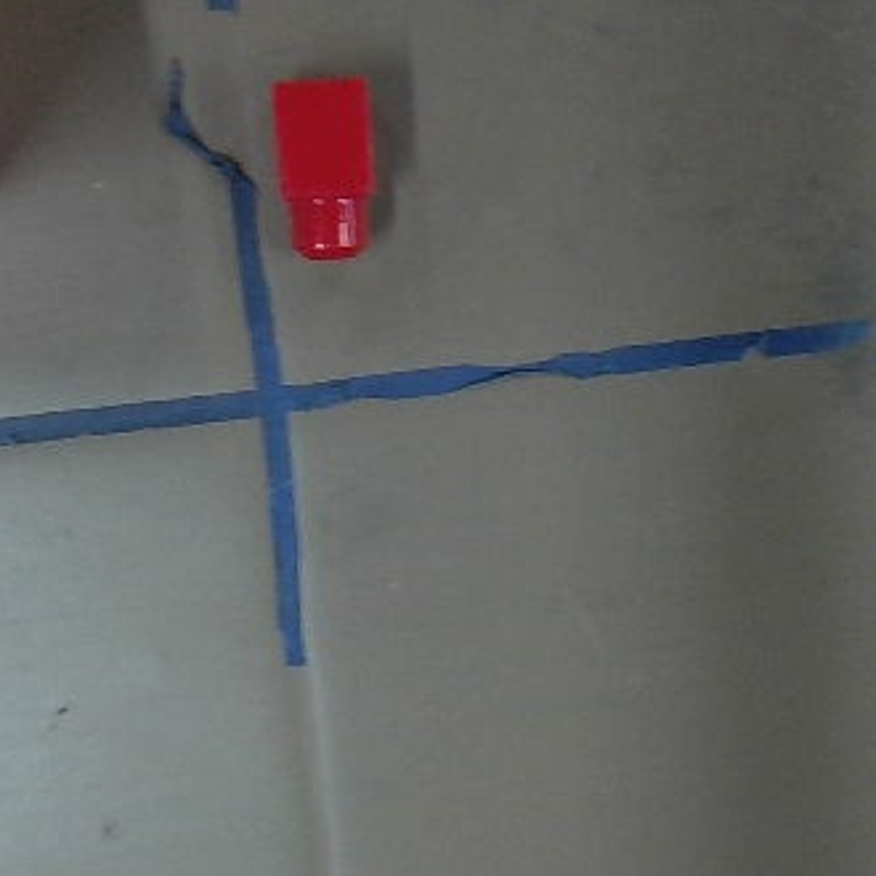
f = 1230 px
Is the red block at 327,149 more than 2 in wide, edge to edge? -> no
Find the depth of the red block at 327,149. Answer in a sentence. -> The distance from the camera to the red block at 327,149 is 40.8 cm.
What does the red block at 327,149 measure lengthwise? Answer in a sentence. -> In the real world, the longest dimension of the red block at 327,149 is about 5.7 cm.
